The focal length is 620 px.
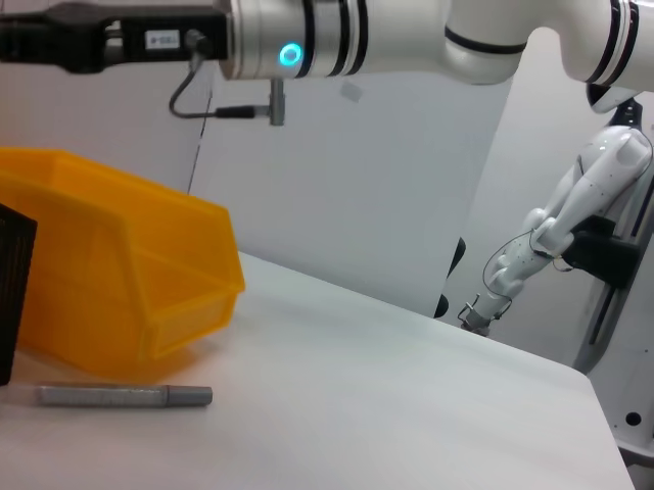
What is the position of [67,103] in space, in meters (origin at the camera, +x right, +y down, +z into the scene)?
(-0.250, -0.143, 0.624)

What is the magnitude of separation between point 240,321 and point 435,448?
0.783ft

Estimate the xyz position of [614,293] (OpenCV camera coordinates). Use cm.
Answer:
(93.2, 14.6, 199.3)

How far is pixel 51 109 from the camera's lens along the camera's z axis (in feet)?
1.986

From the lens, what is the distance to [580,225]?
1.948 metres

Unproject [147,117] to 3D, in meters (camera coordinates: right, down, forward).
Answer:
(-0.213, -0.160, 0.772)

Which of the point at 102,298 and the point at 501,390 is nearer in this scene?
the point at 102,298

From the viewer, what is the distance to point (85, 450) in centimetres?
35.8

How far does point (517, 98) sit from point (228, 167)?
177.1 cm

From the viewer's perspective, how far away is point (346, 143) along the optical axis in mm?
880

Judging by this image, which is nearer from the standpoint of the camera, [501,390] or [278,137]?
[501,390]

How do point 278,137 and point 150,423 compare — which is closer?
point 150,423

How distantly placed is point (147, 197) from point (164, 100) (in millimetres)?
291

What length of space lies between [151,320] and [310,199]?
1.694 ft

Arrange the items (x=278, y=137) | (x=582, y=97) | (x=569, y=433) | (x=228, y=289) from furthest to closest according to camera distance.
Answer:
1. (x=582, y=97)
2. (x=278, y=137)
3. (x=569, y=433)
4. (x=228, y=289)

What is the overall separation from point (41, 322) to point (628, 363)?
1928mm

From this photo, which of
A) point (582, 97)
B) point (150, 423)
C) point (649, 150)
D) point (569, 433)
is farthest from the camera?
point (582, 97)

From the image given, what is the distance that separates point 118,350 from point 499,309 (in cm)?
175.1

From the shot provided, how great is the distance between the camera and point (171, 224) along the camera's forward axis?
0.541 meters

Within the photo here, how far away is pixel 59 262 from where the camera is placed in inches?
17.01

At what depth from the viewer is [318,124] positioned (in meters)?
0.884

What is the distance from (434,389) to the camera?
1.955 feet

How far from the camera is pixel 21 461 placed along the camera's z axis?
33.4 centimetres
